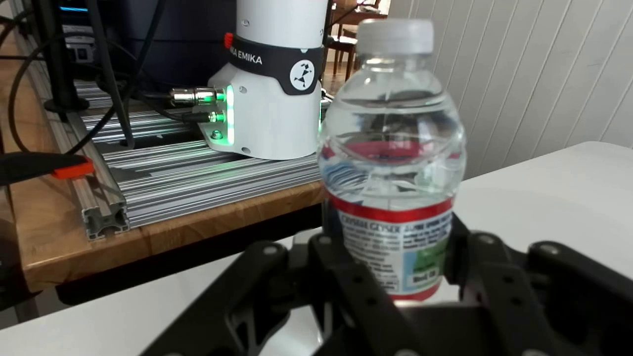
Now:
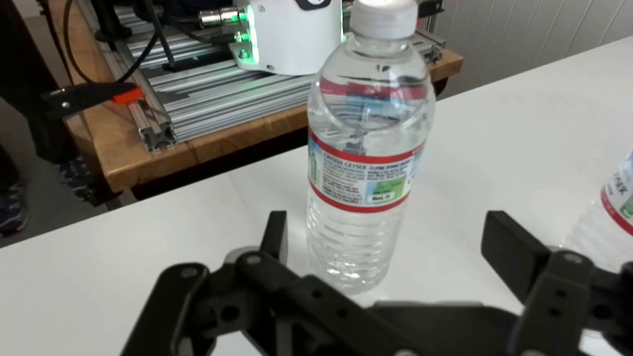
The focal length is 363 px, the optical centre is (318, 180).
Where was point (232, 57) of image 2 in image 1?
[203, 138]
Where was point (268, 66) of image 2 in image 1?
[243, 148]
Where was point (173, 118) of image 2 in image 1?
[127, 199]
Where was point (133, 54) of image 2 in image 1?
[87, 127]
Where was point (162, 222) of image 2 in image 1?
[98, 339]
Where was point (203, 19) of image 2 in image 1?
[175, 96]
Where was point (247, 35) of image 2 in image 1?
[222, 116]
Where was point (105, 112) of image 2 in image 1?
[39, 189]
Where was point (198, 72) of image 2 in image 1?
[162, 150]
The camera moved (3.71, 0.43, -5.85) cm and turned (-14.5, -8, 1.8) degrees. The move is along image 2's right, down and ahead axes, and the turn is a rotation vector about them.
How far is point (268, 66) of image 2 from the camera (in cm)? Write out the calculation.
In image 1: (243, 148)
Lens distortion: small
Without the rotation = (243, 148) rotated by (14.5, 8, -1.8) degrees = (290, 54)
Parallax in x = 290 - 268 = 22 px
Pixels from centre = 290 - 318 = -28 px
Depth = (focal length * move right - pixels from centre * move ahead) / parallax = (363 * 3.71 - (-28) * (-5.85)) / 22 = (1346.73 - 163.8) / 22 = 1182.93 / 22 = 53.8 cm
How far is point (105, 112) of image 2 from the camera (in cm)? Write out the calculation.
In image 1: (39, 189)
Lens distortion: small
Without the rotation = (39, 189) rotated by (14.5, 8, -1.8) degrees = (106, 106)
Parallax in y = 106 - 112 = -6 px, too small to triangulate
Depth by eye ≈ 50.4 cm
